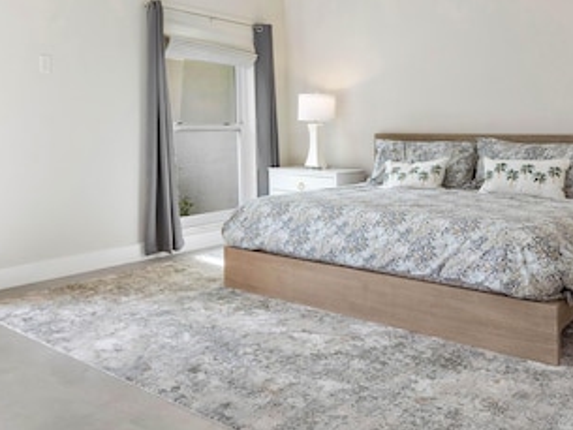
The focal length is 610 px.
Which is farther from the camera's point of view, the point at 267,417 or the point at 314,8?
the point at 314,8

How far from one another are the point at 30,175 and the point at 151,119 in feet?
3.39

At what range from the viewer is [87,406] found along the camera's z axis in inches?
93.4

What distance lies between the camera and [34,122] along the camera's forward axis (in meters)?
4.03

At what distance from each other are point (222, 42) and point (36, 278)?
2.55 m

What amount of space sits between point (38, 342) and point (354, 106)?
140 inches

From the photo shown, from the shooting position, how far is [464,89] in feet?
16.1

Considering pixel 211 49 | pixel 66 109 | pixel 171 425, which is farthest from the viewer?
pixel 211 49

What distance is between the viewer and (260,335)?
315 cm

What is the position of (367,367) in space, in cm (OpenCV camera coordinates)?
(34, 64, 276)

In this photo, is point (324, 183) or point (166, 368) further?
point (324, 183)

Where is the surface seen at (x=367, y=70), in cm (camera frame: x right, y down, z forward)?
(72, -132, 545)

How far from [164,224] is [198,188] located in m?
0.80

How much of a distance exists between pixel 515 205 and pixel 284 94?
301 centimetres

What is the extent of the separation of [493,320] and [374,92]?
2.97 m

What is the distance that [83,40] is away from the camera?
4.24 metres

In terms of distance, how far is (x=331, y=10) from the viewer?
5604 mm

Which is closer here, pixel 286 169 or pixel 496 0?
pixel 496 0

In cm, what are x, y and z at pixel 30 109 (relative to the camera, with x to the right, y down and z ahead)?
(-174, -72, 400)

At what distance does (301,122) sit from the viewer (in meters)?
6.07

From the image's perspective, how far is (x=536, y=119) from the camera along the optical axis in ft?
15.1

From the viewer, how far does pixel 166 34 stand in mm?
4773

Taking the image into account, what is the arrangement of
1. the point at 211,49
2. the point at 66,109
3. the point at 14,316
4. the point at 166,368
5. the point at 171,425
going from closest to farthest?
the point at 171,425 < the point at 166,368 < the point at 14,316 < the point at 66,109 < the point at 211,49
